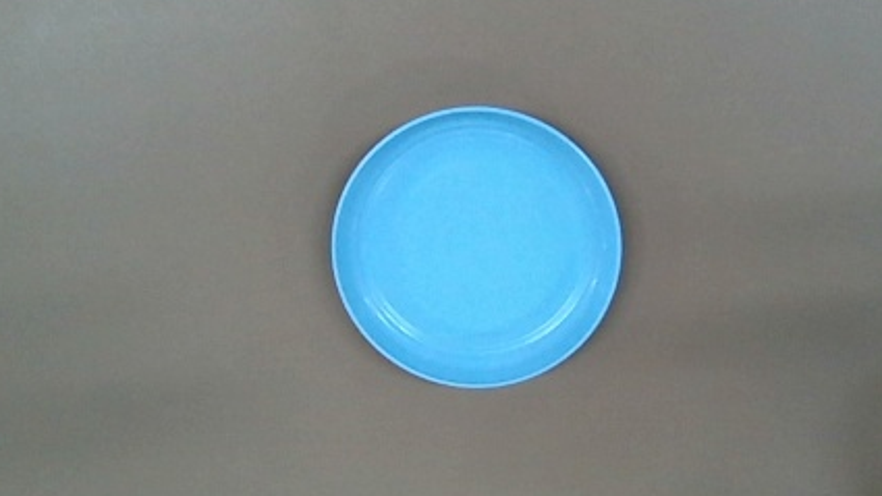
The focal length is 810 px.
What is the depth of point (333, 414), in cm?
60.4
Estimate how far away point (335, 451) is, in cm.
61.1
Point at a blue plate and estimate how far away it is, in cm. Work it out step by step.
Position in the image: (478, 235)
Edge pixels: (376, 146), (577, 347)
Span in the image = sqrt((577 - 376)**2 + (347 - 146)**2) = 284 px
True span ~ 19.8 cm
Distance = focal length * true span / span in the image = 810 * 19.8 / 284 = 56.5 cm
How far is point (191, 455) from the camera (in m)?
0.613
